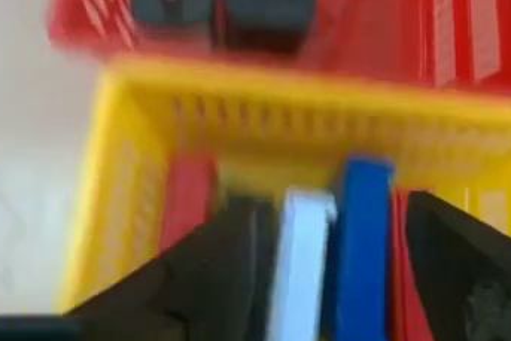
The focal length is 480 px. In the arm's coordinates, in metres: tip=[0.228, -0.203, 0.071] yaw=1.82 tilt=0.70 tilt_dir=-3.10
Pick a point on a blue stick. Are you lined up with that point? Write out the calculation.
Blue stick: pixel (362, 259)
Spot straight below the gripper: (283, 246)
Error right in the picture ~ 0.018 m
Error up in the picture ~ -0.009 m
Picture right, in the arm's axes = (cos(yaw), sin(yaw)) = (cos(1.82), sin(1.82)) = (-0.247, 0.969)
Picture up, in the arm's axes = (-sin(yaw), cos(yaw)) = (-0.969, -0.247)
Move = error right * picture right + error up * picture up = 0.018 * (-0.247, 0.969) + (-0.009) * (-0.969, -0.247) = (0.004, 0.020) m
Target = tip + move = (0.228, -0.203) + (0.004, 0.020) = (0.232, -0.183) m
Distance to move = sqrt(0.004**2 + 0.020**2) = 0.02040 m
Lined up (within 0.02 m)? 0.02040 >= 0.02, so no
